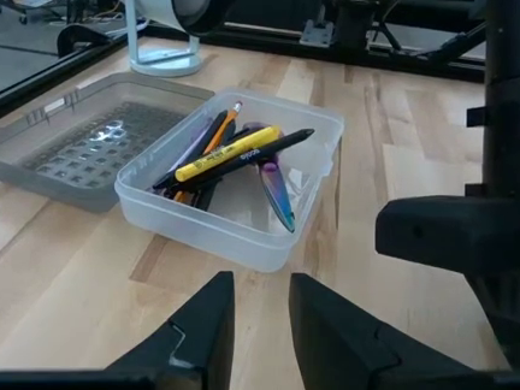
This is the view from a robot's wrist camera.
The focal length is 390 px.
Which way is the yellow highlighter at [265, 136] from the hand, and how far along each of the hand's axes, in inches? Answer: That's 0.8 in to the right, 0.5 in up and 8.7 in forward.
